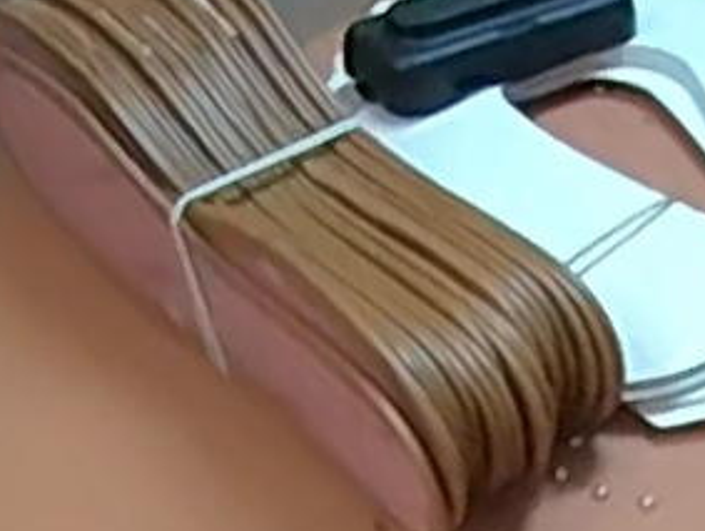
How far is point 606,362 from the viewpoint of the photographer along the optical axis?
430 mm

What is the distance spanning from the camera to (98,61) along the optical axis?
0.49 metres

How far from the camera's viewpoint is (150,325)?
0.51 m

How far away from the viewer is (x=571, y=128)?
59.0 centimetres

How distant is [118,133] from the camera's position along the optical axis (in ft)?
1.54

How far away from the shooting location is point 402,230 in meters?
0.45

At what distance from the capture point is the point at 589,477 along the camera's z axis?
1.469 feet

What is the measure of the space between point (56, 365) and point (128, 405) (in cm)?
3.1

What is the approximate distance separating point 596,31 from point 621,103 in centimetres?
2.8

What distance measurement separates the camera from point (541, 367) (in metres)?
0.42

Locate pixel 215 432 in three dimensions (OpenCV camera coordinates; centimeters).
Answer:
(-4.1, 5.0, 47.0)

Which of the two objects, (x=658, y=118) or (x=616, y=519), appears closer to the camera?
(x=616, y=519)

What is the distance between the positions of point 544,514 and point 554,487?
0.43 inches

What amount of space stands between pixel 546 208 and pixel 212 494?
0.15 meters

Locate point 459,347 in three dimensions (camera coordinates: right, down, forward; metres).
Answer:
(0.028, 0.022, 0.415)

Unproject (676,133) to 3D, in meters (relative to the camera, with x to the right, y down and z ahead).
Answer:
(0.116, -0.047, 0.565)

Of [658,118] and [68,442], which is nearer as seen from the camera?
[68,442]

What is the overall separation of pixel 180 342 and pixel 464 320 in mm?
115

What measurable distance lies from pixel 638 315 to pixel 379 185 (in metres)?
0.09

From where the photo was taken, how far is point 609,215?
0.51m
